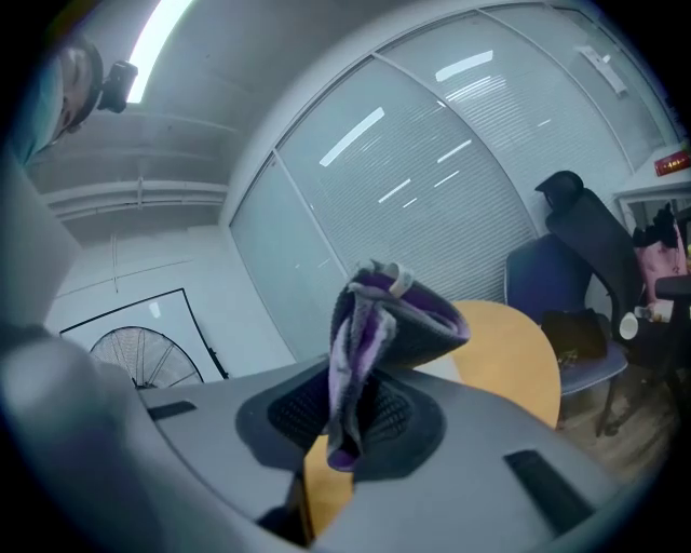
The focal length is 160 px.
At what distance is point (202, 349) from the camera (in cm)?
100.0

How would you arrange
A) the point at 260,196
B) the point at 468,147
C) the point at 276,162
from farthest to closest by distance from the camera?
the point at 260,196 > the point at 276,162 > the point at 468,147

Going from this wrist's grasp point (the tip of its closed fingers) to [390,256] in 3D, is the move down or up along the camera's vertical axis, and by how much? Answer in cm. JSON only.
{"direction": "up", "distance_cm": 17.4}

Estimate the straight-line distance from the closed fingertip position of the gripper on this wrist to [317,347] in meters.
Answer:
1.415

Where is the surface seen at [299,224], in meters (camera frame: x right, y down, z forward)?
(-0.365, -0.404, 1.172)

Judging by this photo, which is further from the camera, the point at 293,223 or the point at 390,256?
the point at 293,223

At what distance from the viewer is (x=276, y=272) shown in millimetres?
1412

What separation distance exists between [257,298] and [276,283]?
0.425 metres

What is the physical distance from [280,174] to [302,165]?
0.262 metres

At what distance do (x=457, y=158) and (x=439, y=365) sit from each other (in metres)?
0.939

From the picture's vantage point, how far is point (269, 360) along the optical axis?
56.95 inches

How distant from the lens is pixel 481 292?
2.361ft

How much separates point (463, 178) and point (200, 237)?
2.474 meters

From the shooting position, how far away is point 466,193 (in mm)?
653

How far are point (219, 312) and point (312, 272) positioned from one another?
106.9 centimetres

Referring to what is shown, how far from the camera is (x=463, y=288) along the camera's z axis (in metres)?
0.761

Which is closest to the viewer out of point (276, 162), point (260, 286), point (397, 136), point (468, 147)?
point (468, 147)

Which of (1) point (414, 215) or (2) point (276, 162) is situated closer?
(1) point (414, 215)

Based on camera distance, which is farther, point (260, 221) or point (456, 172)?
point (260, 221)

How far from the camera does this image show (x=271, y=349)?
59.48 inches

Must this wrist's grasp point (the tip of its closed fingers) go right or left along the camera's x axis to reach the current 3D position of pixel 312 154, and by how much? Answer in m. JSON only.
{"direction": "left", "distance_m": 0.245}

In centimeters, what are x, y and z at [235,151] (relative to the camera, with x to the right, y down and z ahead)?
(-130.4, -146.8, 139.2)

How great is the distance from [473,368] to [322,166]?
4.186 ft

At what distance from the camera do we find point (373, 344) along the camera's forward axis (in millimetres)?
71

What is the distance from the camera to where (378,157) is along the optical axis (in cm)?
80.6

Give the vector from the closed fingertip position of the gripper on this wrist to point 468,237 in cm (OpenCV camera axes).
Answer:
(61.2, -25.7, 59.4)

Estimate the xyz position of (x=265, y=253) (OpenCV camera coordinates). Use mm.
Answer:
(-786, -231, 1442)
